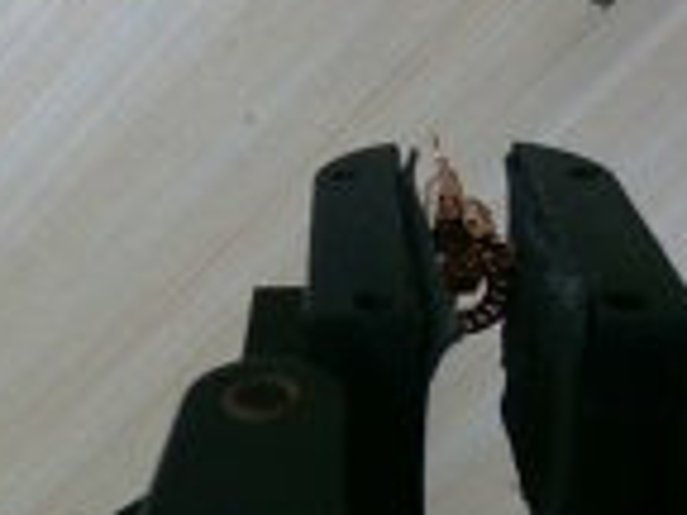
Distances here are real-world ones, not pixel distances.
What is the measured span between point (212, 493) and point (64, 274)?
8.52 inches

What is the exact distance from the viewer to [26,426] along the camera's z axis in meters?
0.283

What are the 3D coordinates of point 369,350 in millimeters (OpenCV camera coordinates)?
(2, 7, 79)

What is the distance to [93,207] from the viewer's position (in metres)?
0.264

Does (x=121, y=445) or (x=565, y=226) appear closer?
(x=565, y=226)

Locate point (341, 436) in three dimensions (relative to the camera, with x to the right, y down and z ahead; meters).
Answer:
(0.000, 0.011, 0.069)

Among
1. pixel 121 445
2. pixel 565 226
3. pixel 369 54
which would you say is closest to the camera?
pixel 565 226

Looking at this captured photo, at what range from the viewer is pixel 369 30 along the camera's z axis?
248 mm

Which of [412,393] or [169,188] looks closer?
[412,393]

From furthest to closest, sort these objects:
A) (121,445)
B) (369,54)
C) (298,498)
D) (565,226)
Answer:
1. (121,445)
2. (369,54)
3. (565,226)
4. (298,498)

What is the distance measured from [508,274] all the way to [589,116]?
0.155m

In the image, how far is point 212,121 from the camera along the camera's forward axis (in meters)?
0.256

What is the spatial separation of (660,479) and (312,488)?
31 mm

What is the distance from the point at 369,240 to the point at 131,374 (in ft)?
0.652

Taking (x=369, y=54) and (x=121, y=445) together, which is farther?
(x=121, y=445)

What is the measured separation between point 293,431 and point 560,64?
0.197 meters

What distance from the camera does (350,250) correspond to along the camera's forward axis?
8.9 cm

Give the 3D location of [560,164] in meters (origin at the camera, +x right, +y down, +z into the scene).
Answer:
(0.023, -0.010, 0.109)

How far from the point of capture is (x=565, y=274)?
0.085 metres

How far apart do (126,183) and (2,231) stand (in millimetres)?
35

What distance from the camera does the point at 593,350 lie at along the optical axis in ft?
0.253

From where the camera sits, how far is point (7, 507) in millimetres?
291

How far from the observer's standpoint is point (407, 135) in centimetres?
25.5
